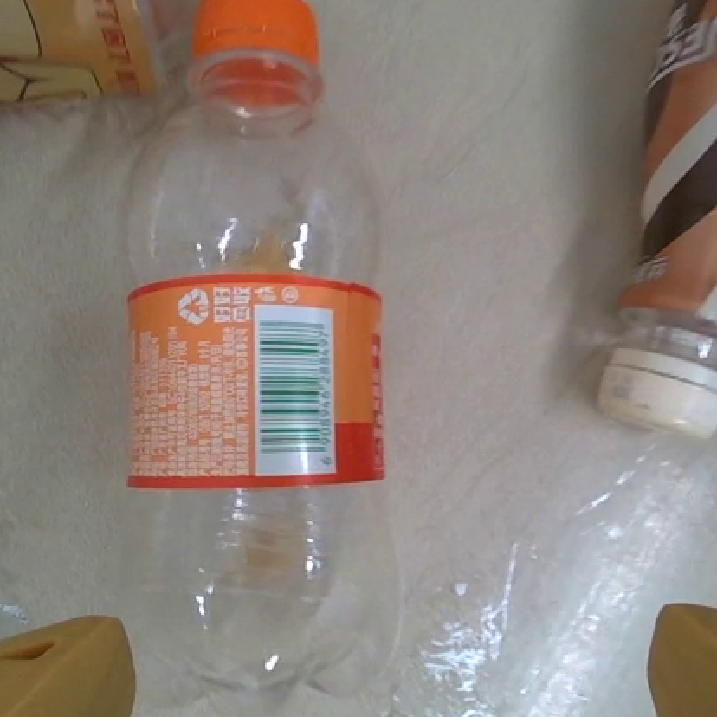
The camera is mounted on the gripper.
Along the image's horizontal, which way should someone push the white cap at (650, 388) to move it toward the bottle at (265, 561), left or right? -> left
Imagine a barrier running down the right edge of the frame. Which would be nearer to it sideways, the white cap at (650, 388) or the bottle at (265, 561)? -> the white cap
